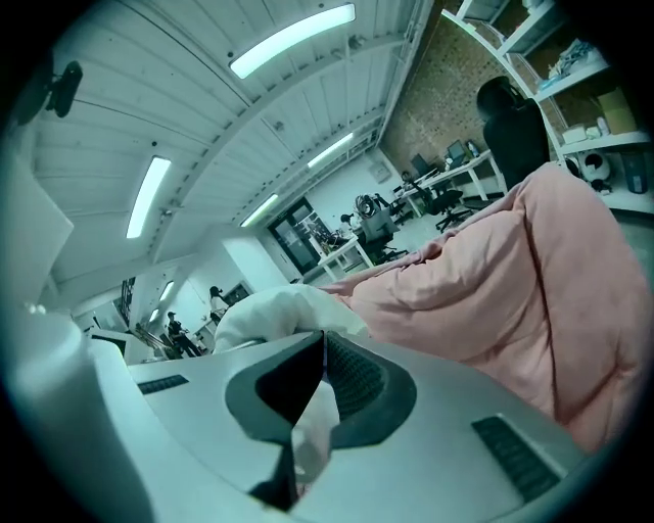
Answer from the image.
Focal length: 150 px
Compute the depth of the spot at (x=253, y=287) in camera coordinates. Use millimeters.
3373 millimeters

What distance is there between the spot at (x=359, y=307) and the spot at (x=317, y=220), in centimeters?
450.2 centimeters

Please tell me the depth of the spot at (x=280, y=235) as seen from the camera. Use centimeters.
484.3 centimeters

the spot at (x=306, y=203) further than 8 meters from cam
no

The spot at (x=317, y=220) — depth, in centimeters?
462.6 centimeters

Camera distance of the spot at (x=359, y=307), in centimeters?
32.2 centimeters

